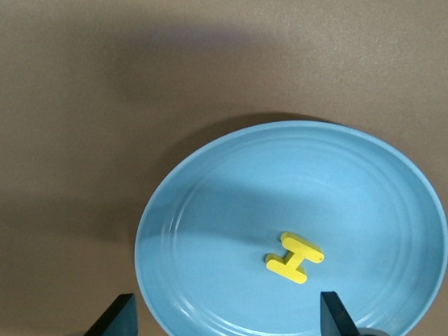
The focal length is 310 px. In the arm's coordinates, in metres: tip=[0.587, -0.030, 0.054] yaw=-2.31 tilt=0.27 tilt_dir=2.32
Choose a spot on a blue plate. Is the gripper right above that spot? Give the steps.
Blue plate: at (233, 214)
Going straight down, the gripper lands at: (233, 241)
Offset right in the picture ≈ 0.000 m
Offset up in the picture ≈ 0.021 m
Picture right, in the arm's axes = (cos(yaw), sin(yaw)) = (cos(-2.31), sin(-2.31)) = (-0.674, -0.739)
Picture up, in the arm's axes = (-sin(yaw), cos(yaw)) = (0.739, -0.674)
Move = offset right * picture right + offset up * picture up = 0.000 * (-0.674, -0.739) + 0.021 * (0.739, -0.674) = (0.016, -0.014) m
Goal = tip + move = (0.587, -0.030) + (0.016, -0.014) = (0.603, -0.044) m
Distance to move = sqrt(0.016^2 + (-0.014)^2) = 0.021 m
Lined up (within 0.02 m)? 0.021 >= 0.02, so no
